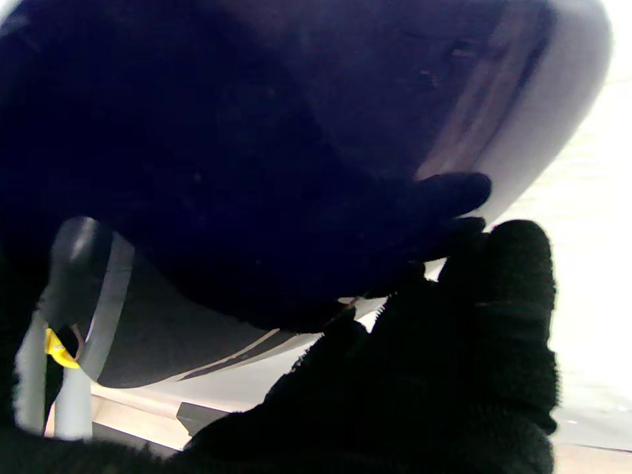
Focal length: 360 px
**Question:** What's the depth to point (594, 160)? Measure in cm. Round it.
**Answer:** 12 cm

**Question:** How much distance lies between point (597, 390) and point (600, 430), point to point? Measure in cm. Round it.
**Answer:** 9 cm

**Question:** Of point (584, 279) and point (597, 390), which sits deeper in the scene?
**Answer:** Point (597, 390)

**Question:** farther from camera: point (600, 430) than point (572, 365)? (Y/N)
**Answer:** Y

